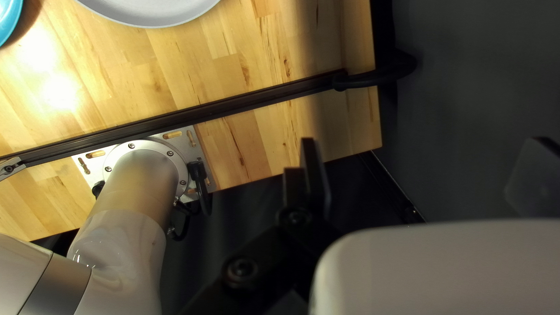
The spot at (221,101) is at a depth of 19.8 inches.
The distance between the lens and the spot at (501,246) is 2.9 inches.
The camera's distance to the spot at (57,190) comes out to 21.1 inches.
